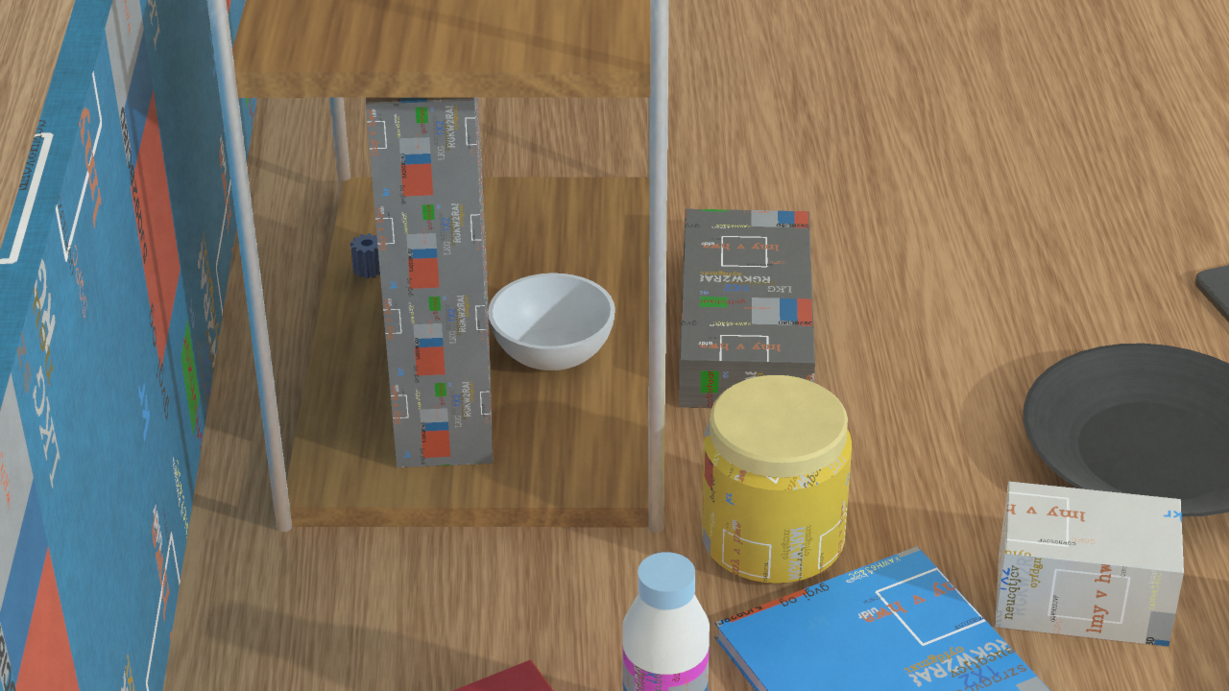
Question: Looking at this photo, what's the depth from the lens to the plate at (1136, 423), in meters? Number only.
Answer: 1.47

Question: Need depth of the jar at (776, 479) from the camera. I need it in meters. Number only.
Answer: 1.31

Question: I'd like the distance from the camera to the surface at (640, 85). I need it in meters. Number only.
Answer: 1.21

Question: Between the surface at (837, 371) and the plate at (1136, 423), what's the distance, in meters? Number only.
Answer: 0.20

